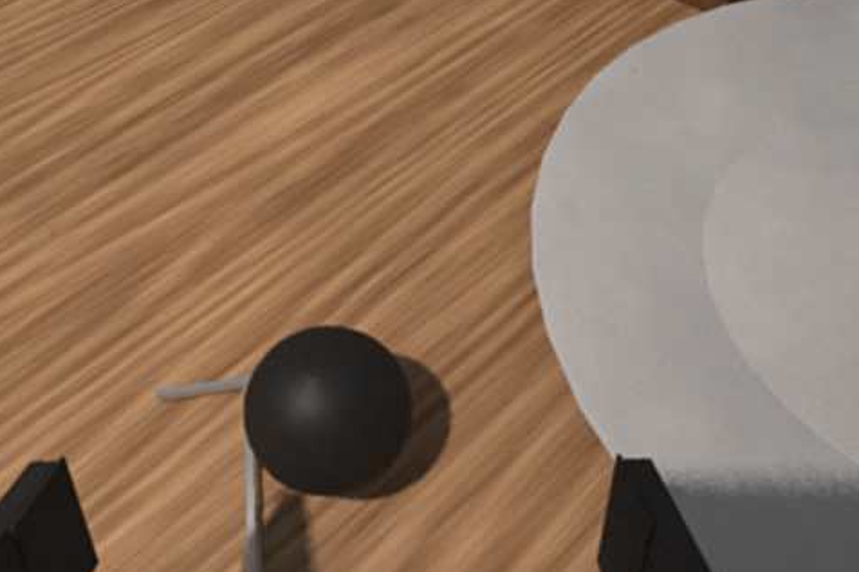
**Work out how the tool tip must move in its own frame to touch the hex key. [cm]**
left: 2.7 centimetres, then down: 3.8 centimetres, then forward: 3.8 centimetres

**Looking at the image, how far left or right of the fingertips is the ball, in cm?**
left: 0.6 centimetres

**gap between jaw tips and the spot at (793, 442), in cm?**
11.6 centimetres

**Would the gripper still be short of the spot at (820, 8) after advancing 7 centimetres in the direction it points? Write 1 for yes and 0 for no.**
1

**In the direction the gripper is pointing, how far off is the ball, in cm?**
2.9 centimetres

**I'd like the distance from the camera to the spot at (852, 134). [cm]**
20.6 centimetres

**Is the tool tip left of the spot at (852, 134)? Write 1 for yes and 0 for no.**
1

**Which way and how far, horizontally and vertically, to line the fingers up with the spot at (820, 8), in cm?**
right: 16.0 centimetres, then up: 7.0 centimetres

